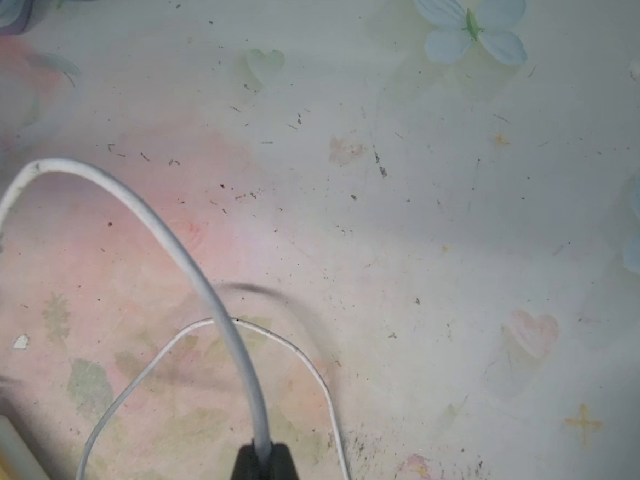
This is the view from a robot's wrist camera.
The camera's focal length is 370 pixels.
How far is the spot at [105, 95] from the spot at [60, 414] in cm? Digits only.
24.8
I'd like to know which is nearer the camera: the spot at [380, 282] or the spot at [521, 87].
spot at [380, 282]
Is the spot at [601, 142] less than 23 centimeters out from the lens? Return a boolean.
false
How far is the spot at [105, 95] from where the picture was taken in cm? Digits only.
30.1
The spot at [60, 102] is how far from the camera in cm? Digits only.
29.3
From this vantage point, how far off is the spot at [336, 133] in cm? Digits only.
32.7
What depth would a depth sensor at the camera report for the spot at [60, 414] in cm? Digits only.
24.2
